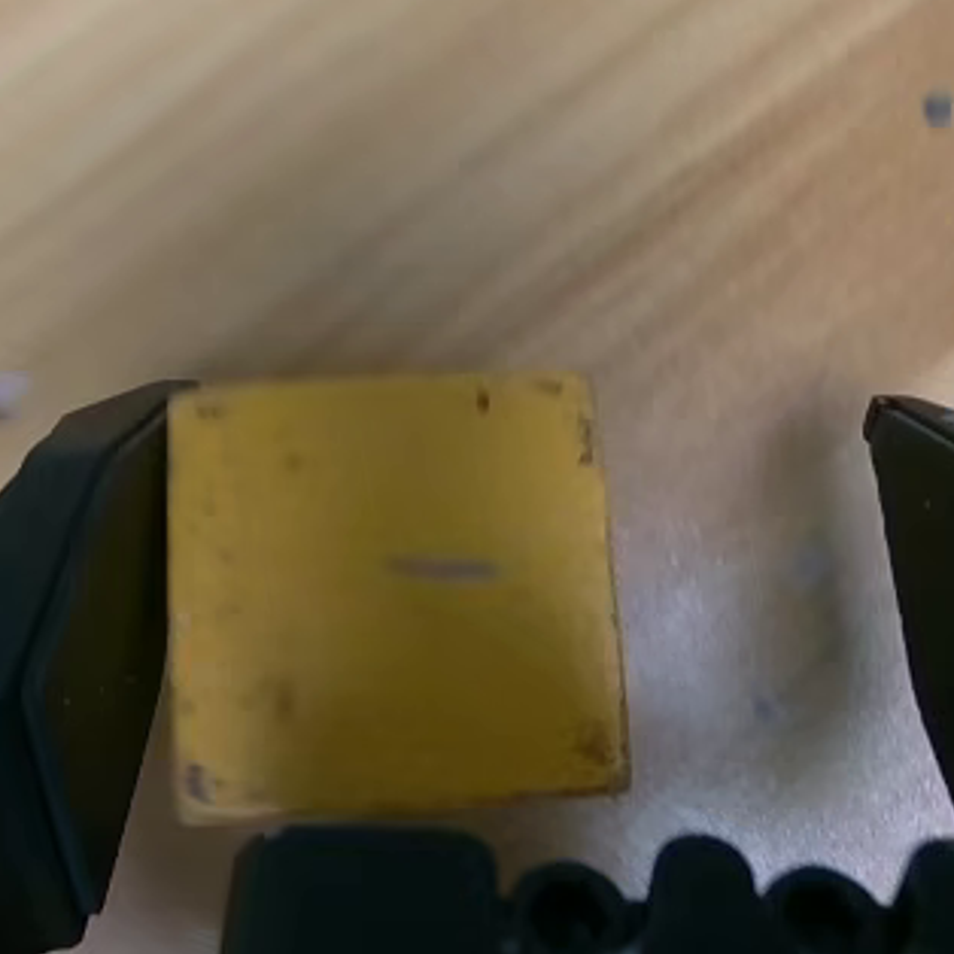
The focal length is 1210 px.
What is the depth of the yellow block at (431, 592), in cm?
9.8
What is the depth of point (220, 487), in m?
0.100
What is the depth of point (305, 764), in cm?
9.4
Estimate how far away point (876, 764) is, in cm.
13.2
